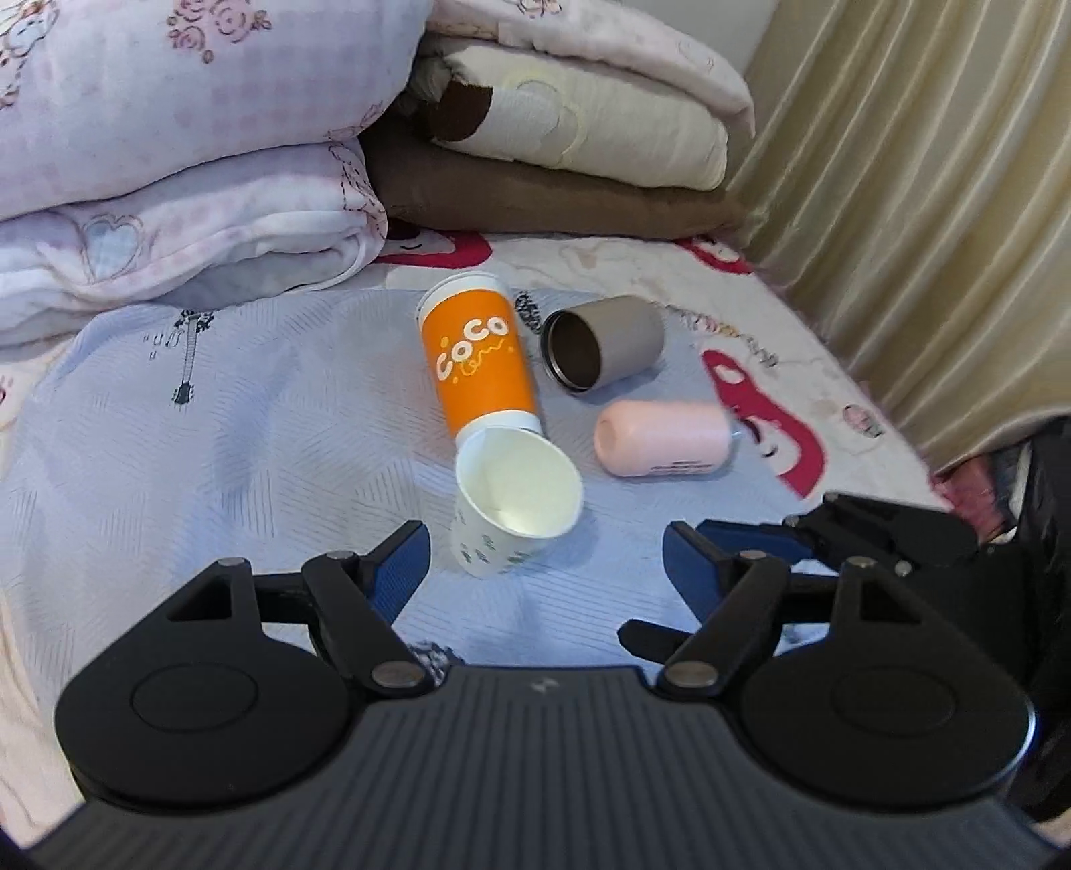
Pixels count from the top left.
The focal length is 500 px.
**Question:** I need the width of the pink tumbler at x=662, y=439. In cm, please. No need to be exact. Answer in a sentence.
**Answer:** For the pink tumbler at x=662, y=439, the width is 6 centimeters.

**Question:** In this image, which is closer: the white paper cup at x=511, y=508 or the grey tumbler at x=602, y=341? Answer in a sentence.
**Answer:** Of the white paper cup at x=511, y=508 and the grey tumbler at x=602, y=341, the shallower in depth is the white paper cup.

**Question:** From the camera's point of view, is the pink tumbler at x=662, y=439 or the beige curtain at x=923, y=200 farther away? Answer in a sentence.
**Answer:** Of the beige curtain at x=923, y=200 and the pink tumbler at x=662, y=439, the one sitting further away is the beige curtain.

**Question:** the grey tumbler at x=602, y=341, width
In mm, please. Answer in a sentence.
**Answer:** The width of the grey tumbler at x=602, y=341 is 70 millimeters.

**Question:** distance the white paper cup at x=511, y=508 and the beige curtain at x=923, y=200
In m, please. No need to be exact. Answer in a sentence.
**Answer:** The Euclidean distance from the white paper cup at x=511, y=508 to the beige curtain at x=923, y=200 measures 1.04 meters.

